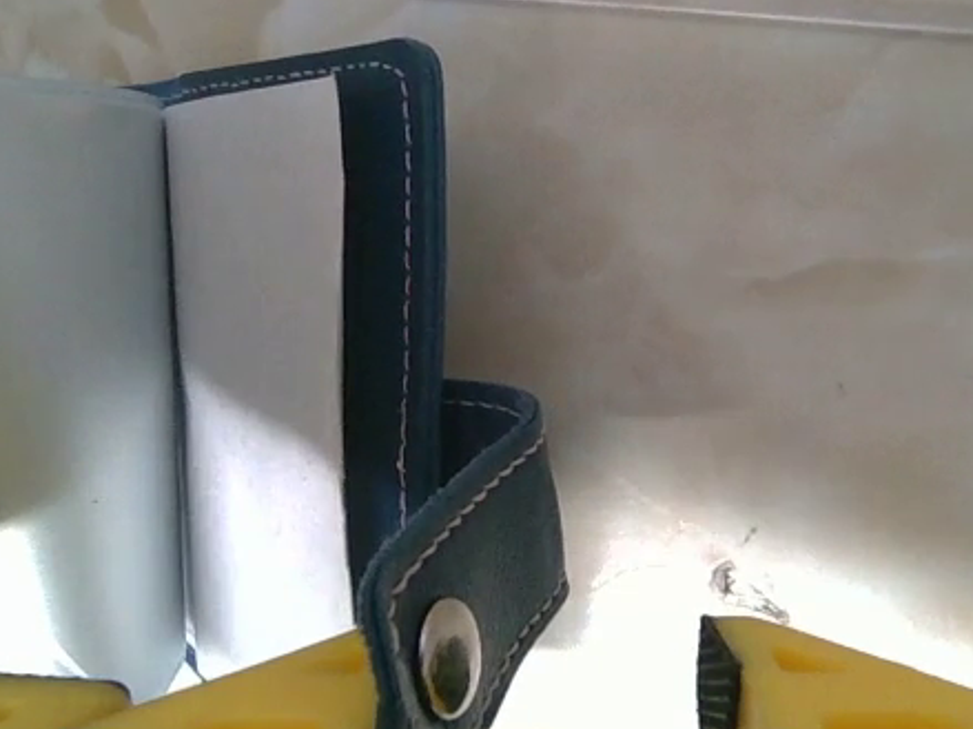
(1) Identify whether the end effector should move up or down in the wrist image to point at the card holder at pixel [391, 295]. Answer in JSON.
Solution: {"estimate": "up"}
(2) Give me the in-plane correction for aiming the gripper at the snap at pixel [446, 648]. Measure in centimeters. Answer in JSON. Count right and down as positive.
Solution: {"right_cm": -1.1, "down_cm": -1.5}
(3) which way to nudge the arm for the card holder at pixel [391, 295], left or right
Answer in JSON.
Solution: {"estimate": "left"}
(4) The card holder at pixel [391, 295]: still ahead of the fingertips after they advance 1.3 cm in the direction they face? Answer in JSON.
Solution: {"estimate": true}
